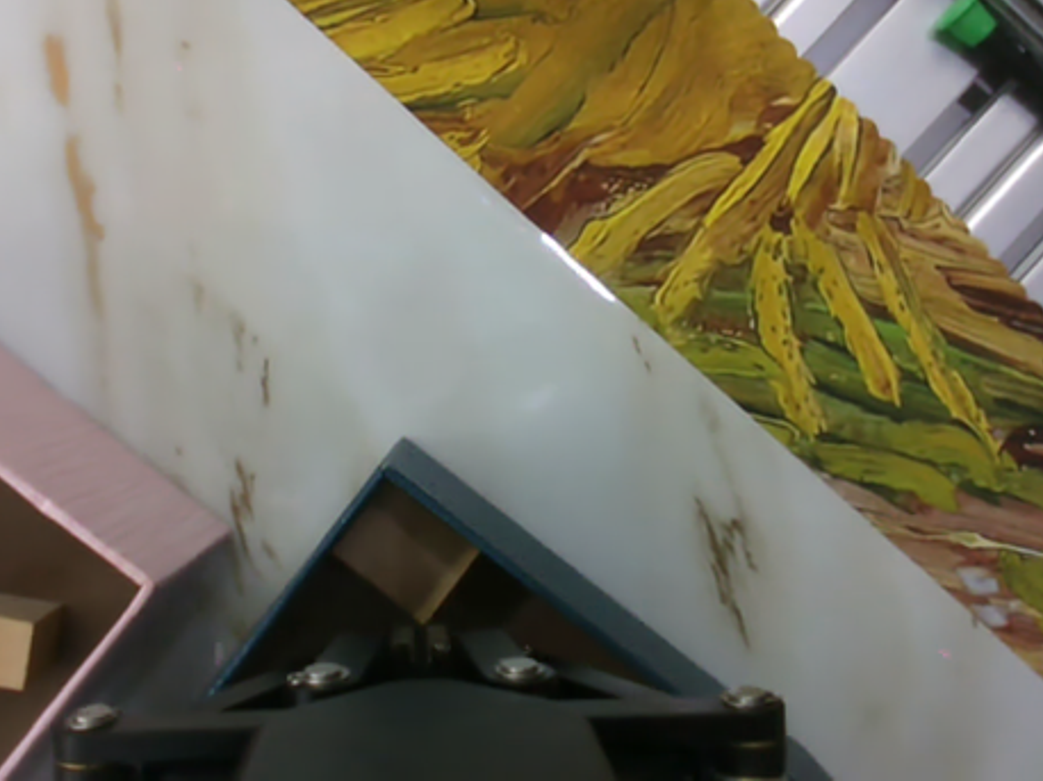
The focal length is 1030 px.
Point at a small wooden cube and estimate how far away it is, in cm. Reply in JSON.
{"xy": [10, 622], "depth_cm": 27.4}
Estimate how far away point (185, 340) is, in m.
0.295
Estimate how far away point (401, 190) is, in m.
0.293
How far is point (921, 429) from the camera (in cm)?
29.1
